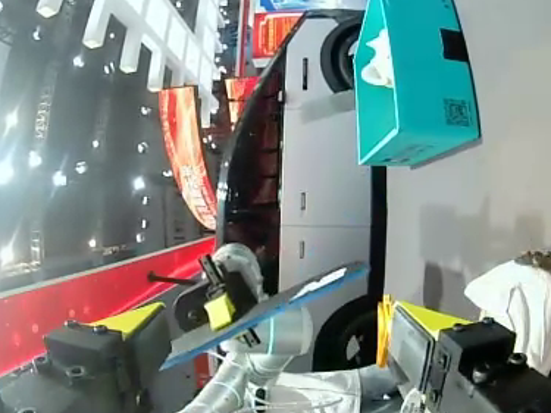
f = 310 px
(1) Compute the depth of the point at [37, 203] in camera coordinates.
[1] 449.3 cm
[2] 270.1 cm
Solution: [1]
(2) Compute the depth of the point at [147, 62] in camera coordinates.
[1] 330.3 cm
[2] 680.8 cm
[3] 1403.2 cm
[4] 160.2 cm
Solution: [2]
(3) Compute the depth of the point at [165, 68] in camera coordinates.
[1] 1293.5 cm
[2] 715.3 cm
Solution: [2]
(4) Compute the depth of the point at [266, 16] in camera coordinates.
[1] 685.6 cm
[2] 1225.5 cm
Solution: [1]
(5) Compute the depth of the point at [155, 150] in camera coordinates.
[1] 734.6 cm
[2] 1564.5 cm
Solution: [1]
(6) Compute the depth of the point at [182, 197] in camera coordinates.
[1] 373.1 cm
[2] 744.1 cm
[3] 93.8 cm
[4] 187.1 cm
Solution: [2]
